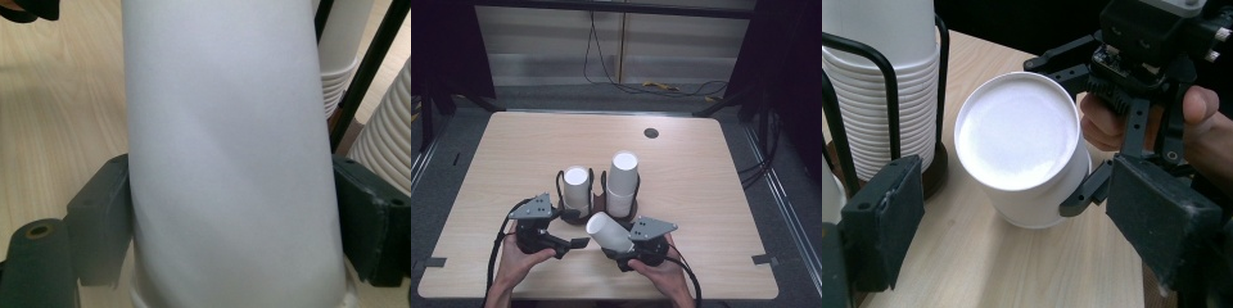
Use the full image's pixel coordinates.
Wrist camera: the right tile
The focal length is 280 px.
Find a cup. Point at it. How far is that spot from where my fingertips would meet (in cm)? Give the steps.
Where the fingertips would meet: at (1013, 172), depth ≈ 11.4 cm
Cup: at (1019, 145), depth ≈ 12.0 cm
Forward = object depth − fingertip depth = 12.0 − 11.4 = 0.6 cm
Right of the fingertips ≈ 0.3 cm
Down from the fingertips ≈ -1.1 cm
Total distance = √(forward² + right² + down²) = √(0.6² + 0.3² + (-1.1)²) = 1.3 cm
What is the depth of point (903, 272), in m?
0.185
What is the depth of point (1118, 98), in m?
0.183
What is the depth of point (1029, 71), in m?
0.201
